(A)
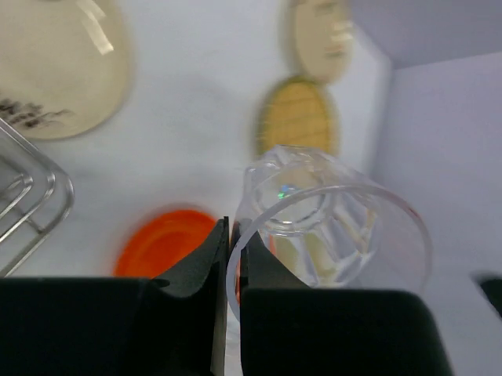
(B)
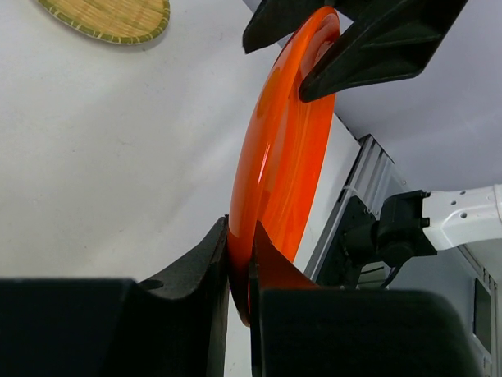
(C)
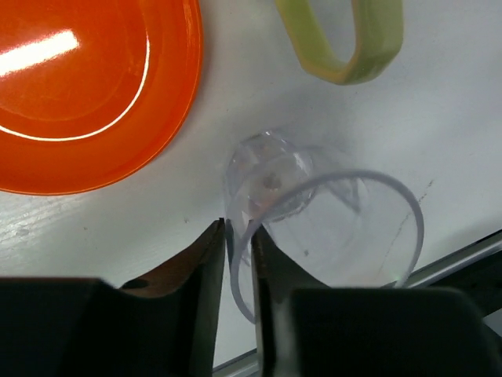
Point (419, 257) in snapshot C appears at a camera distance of 272 mm.
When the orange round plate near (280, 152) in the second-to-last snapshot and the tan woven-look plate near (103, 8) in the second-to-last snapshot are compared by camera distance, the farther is the tan woven-look plate.
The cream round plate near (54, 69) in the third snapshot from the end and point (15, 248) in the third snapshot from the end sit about 157 mm from each other.
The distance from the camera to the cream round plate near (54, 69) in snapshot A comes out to 264 mm.
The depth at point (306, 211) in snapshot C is 214 mm.
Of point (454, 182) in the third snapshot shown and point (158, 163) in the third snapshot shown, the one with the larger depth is point (454, 182) in the third snapshot shown.
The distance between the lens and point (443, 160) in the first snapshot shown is 593 mm.
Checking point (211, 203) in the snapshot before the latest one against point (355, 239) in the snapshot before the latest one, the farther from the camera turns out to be point (355, 239) in the snapshot before the latest one.
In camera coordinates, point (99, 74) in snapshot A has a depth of 288 mm.
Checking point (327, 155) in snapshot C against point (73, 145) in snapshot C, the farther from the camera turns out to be point (327, 155) in snapshot C.
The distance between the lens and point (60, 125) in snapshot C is 154 mm.
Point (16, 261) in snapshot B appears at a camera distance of 274 mm.
